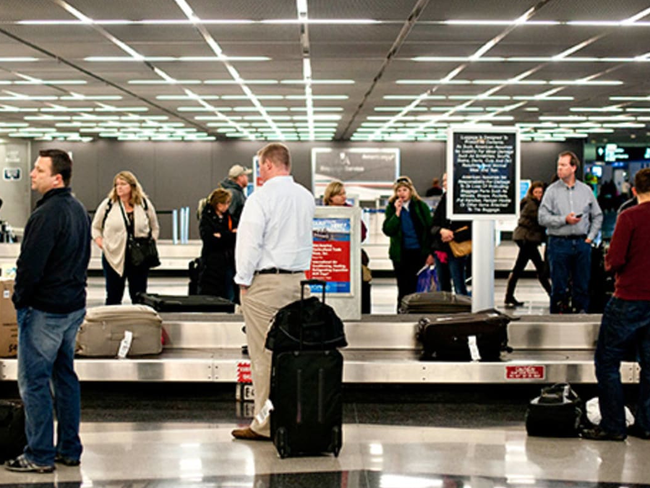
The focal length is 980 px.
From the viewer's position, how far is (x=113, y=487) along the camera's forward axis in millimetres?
4588

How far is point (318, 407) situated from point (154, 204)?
29.1 metres

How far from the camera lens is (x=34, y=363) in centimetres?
479

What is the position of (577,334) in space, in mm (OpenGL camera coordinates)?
(1973, -706, -7622)

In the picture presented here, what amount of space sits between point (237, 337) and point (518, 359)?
85.1 inches

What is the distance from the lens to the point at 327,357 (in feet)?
16.8

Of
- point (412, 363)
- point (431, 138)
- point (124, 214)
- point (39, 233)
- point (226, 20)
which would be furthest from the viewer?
point (431, 138)

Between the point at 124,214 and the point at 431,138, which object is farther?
the point at 431,138

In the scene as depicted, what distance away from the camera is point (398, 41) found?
12189 mm

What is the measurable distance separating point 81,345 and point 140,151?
27217mm

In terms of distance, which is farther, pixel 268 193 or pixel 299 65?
pixel 299 65

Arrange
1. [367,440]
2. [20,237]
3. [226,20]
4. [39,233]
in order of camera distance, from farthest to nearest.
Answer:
[20,237], [226,20], [367,440], [39,233]

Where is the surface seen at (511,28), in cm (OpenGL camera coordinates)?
(213, 247, -1118)

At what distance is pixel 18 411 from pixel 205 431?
4.00 feet

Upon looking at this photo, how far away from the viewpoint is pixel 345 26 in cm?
1112

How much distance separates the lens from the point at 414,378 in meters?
6.77

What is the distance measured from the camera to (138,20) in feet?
35.1

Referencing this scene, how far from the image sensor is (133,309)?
7113 millimetres

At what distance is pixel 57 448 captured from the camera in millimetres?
5101

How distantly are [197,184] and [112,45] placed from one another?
2100cm

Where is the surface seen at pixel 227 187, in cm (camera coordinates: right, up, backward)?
(-108, 63, -1085)

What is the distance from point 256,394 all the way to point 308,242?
0.91 metres

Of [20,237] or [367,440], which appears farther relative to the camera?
[20,237]
